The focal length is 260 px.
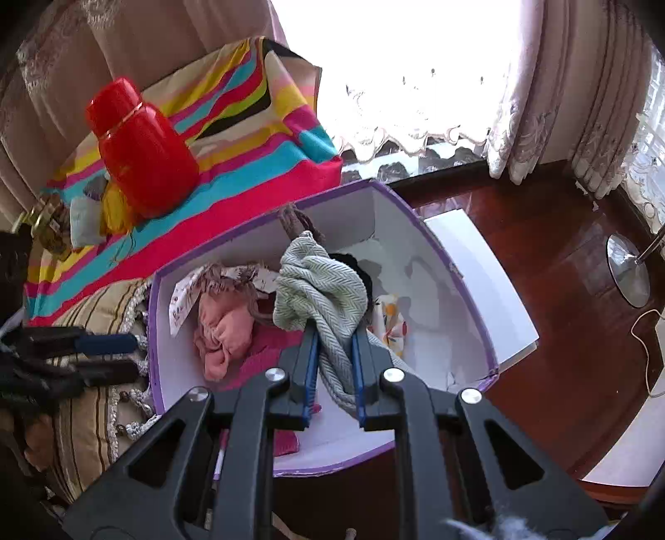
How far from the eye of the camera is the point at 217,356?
26.5cm

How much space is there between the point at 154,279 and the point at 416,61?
970 millimetres

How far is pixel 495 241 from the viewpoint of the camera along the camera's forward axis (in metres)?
0.909

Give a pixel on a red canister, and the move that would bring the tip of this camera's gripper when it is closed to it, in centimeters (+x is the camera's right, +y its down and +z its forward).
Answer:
(141, 158), offset (-26.4, -17.4, 12.4)

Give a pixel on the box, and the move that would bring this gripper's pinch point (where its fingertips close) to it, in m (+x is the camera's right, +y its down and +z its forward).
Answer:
(456,290), offset (0.106, -0.009, 0.077)

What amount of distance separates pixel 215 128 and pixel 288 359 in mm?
538

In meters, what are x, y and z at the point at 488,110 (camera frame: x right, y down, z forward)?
(0.676, -0.660, 0.843)

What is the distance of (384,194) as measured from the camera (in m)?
0.271

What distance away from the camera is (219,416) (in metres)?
0.061

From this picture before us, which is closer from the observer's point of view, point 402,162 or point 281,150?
point 281,150

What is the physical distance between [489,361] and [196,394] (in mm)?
197

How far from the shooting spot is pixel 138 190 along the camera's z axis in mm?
279

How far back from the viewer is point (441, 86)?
2.499 feet

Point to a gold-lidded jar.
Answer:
(46,228)

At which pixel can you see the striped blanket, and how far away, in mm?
[249, 165], 351 mm

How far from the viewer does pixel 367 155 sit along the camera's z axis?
3.202 feet

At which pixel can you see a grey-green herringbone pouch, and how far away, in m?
[320,290], 0.116 m

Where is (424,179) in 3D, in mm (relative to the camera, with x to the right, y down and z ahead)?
(393, -352, 1046)

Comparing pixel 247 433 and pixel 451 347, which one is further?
pixel 451 347

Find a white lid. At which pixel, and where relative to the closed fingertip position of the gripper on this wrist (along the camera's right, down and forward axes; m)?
[499, 283], offset (0.225, -0.004, 0.172)

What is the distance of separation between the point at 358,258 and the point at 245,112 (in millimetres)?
393

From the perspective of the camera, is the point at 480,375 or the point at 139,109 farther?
the point at 139,109

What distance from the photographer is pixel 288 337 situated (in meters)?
0.298
